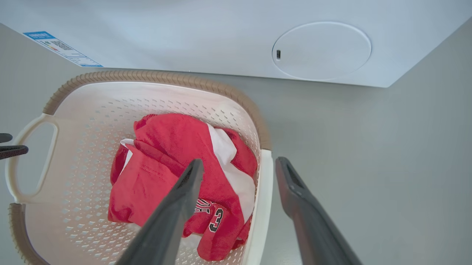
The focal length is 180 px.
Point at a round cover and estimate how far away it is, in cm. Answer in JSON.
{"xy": [321, 50], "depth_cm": 19.1}
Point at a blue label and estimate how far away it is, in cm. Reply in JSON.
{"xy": [60, 47], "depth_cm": 30.7}
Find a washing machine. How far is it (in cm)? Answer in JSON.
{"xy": [206, 33], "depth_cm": 20.0}
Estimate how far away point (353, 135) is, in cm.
28.9
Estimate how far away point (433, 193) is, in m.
0.25
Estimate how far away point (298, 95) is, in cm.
31.7
